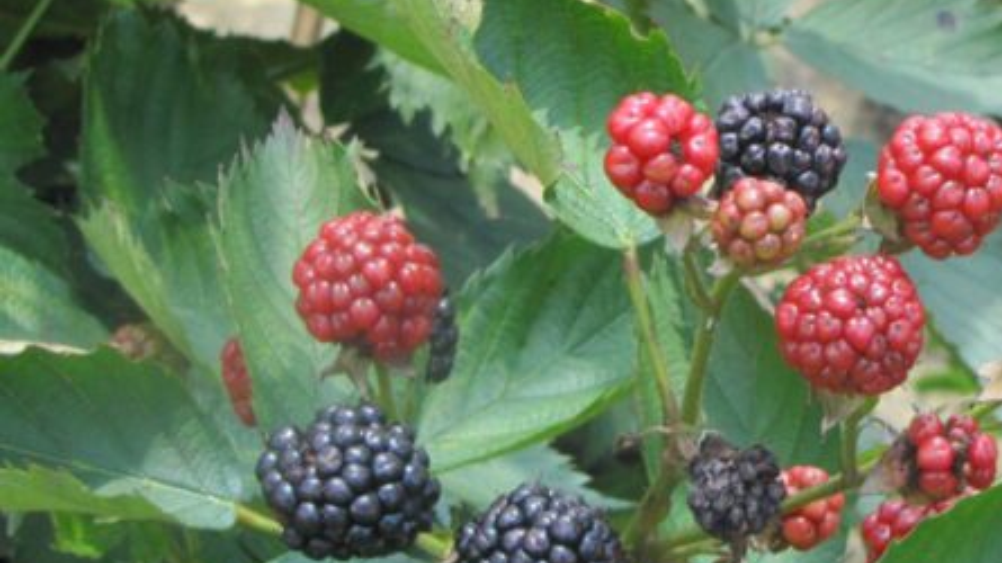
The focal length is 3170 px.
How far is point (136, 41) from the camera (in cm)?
50.7
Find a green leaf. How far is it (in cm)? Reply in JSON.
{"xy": [163, 165], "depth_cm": 50.2}
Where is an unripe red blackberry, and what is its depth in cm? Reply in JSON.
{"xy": [368, 287], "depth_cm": 41.2}
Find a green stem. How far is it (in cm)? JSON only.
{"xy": [649, 334], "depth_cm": 41.7}
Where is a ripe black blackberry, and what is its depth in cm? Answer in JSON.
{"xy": [347, 485], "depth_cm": 39.9}
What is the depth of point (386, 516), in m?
0.403
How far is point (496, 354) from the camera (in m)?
0.449
